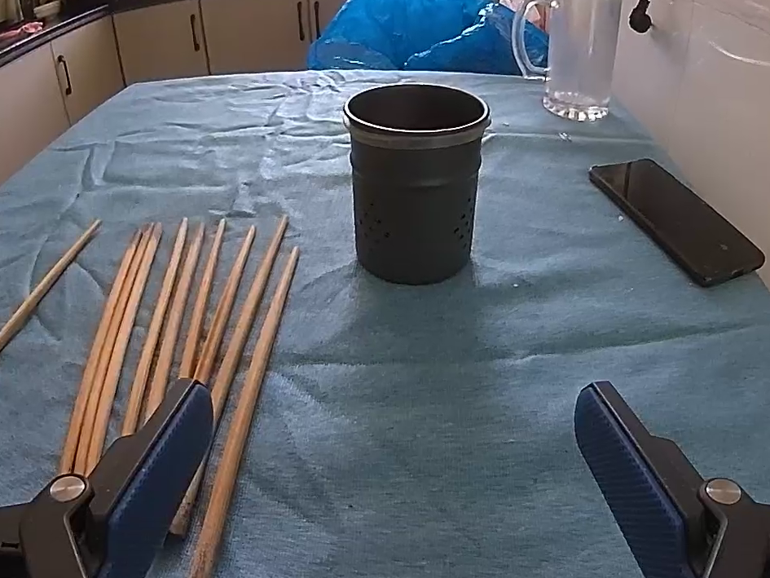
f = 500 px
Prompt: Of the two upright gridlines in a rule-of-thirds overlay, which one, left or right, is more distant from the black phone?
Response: left

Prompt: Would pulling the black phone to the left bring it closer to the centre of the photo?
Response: yes

